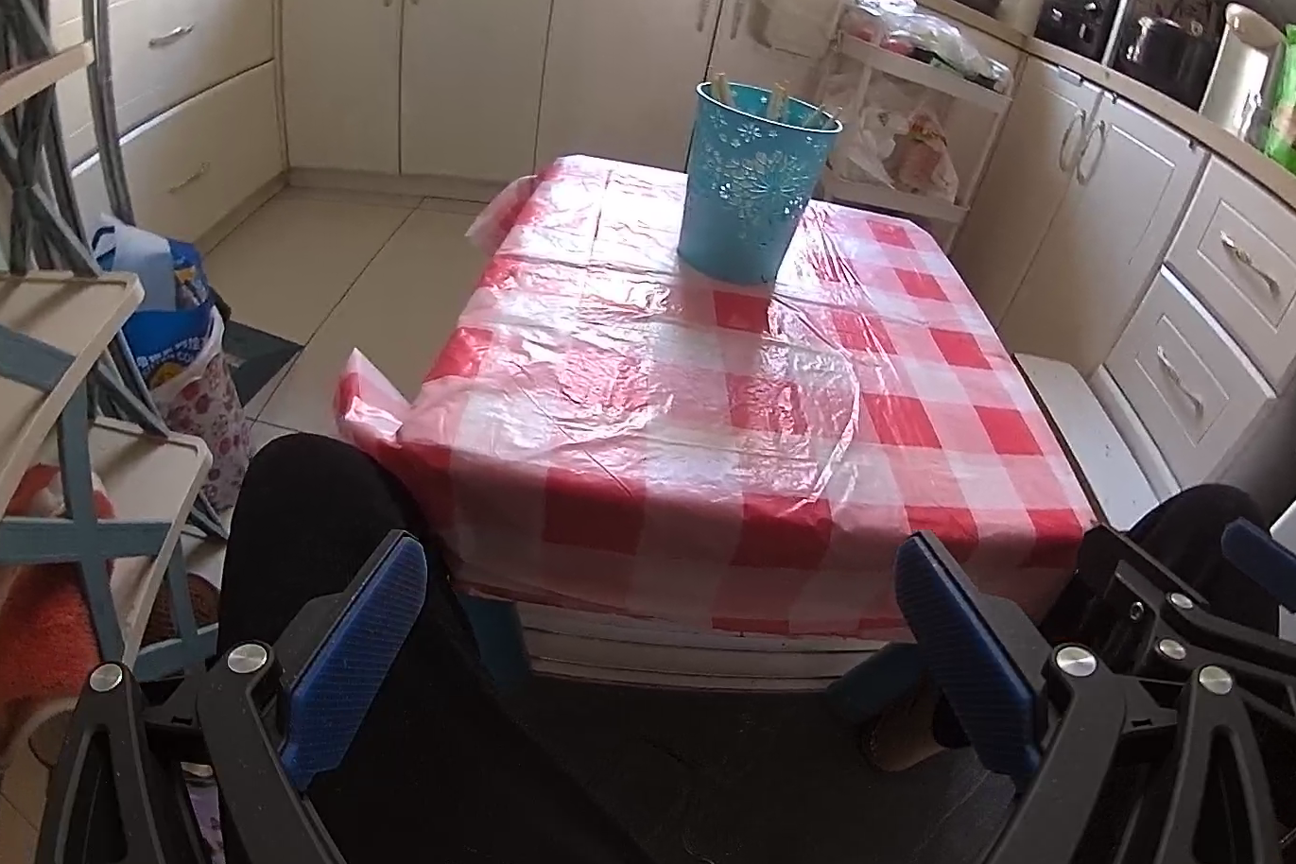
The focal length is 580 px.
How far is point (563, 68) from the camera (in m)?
1.21
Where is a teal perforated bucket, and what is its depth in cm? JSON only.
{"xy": [752, 169], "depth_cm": 45.2}
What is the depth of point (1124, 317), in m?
0.79
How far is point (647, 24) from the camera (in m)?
1.14
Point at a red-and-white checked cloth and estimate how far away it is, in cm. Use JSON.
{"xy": [631, 434], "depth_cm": 35.7}
